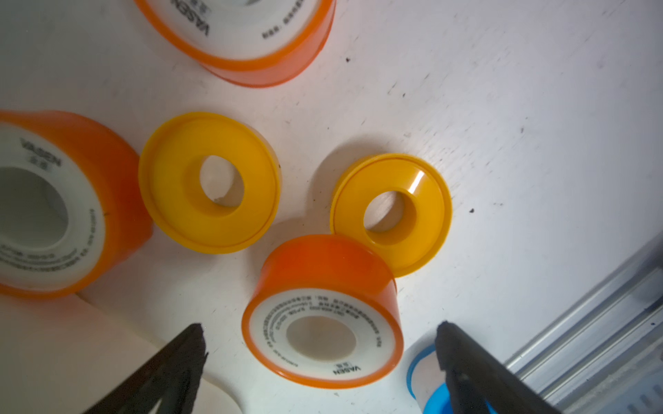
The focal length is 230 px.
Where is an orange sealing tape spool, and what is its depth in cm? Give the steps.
Pixel: (74, 217)
Endpoints: (75, 114), (75, 291)
Apparent span = 291 − 114 = 177 px
True span ≈ 6.9 cm
Depth = focal length × true span ÷ apparent span = 230 × 6.9 ÷ 177 = 9.0 cm
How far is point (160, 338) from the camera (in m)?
0.132
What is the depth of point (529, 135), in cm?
11.8
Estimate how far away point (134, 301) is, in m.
0.126
